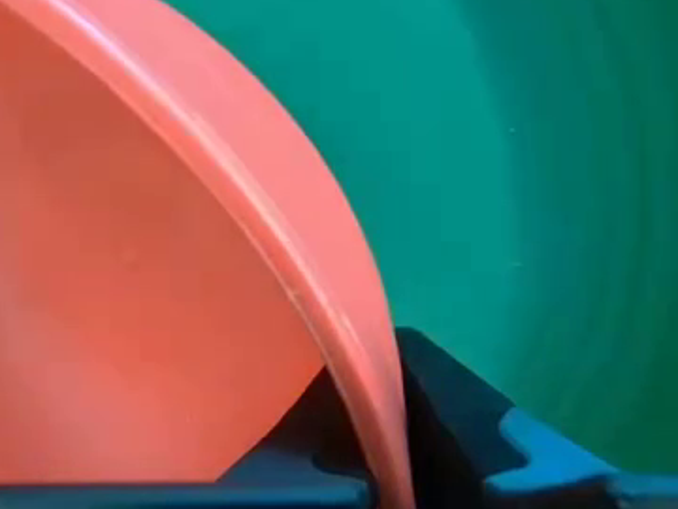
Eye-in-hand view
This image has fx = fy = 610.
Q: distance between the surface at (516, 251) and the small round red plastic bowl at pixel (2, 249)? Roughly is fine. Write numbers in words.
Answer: Twelve centimetres.
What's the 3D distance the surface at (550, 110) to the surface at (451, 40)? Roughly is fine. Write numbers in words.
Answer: Three centimetres.
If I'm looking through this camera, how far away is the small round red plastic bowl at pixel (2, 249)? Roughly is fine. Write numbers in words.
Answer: Twelve centimetres.
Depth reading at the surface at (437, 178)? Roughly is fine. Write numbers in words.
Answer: Sixteen centimetres.
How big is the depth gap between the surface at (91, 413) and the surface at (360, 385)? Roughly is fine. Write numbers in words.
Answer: Six centimetres.
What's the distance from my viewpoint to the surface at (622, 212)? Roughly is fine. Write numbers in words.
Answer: Fifteen centimetres.
